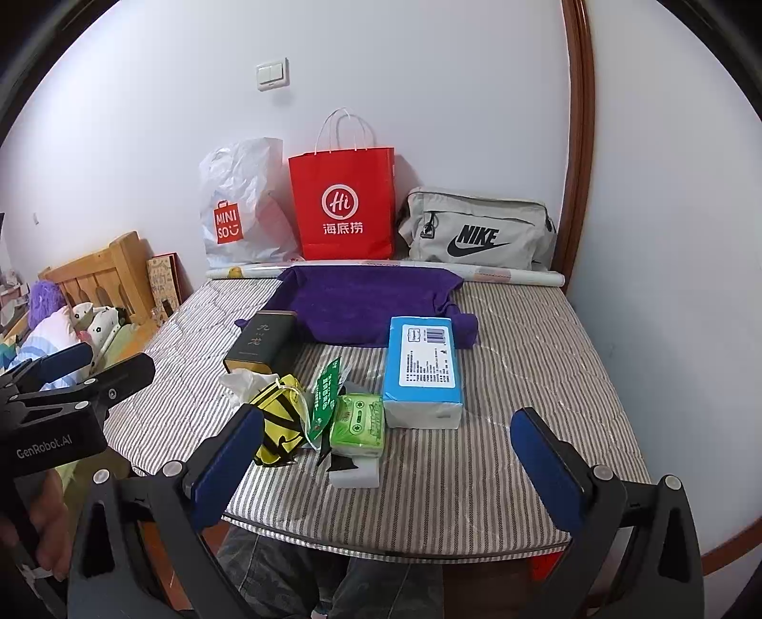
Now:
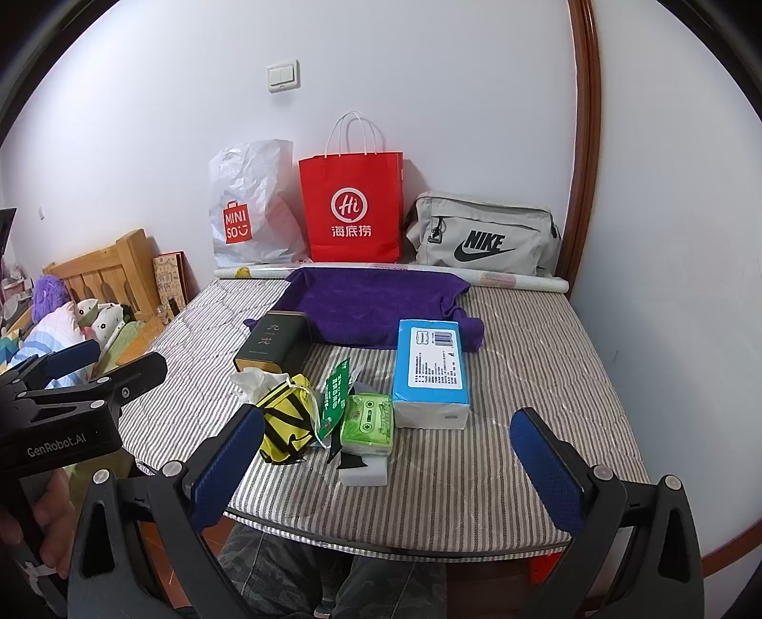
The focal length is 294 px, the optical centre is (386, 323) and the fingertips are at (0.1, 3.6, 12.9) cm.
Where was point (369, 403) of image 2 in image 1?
[359, 403]
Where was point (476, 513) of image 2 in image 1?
[472, 514]
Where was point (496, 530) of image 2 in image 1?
[492, 531]
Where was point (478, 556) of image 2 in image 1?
[474, 558]
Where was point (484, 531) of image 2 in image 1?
[480, 532]
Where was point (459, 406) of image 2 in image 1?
[451, 405]
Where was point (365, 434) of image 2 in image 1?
[355, 436]
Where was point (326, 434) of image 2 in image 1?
[316, 436]
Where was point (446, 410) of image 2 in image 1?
[438, 409]
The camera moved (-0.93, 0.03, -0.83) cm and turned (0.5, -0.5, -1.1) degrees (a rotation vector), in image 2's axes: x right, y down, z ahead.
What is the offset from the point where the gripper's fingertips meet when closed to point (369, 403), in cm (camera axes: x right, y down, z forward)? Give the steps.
In image 1: (359, 403)
Lens distortion: small
Without the rotation = (359, 403) rotated by (-0.5, 0.5, 1.1) degrees = (360, 405)
Shift in x = 360 - 369 = -9 px, too small to triangulate
Estimated depth ≈ 32.2 cm
Right of the camera ≈ -1.9 cm
Down from the camera ≈ 9.0 cm
From the fingertips = (right, down, depth) - fingertips = (-1.9, 9.0, 32.2) - (0.1, 3.6, 12.9) = (-2.0, 5.4, 19.3) cm
Between the fingers? no
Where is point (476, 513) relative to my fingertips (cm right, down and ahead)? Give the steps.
In image 1: (472, 514)
Lens distortion: too large to triangulate
Estimated depth ≈ 26.0 cm
Right of the camera ≈ 9.8 cm
Down from the camera ≈ 20.6 cm
From the fingertips = (right, down, depth) - fingertips = (9.8, 20.6, 26.0) - (0.1, 3.6, 12.9) = (9.7, 17.0, 13.1) cm
Between the fingers? no
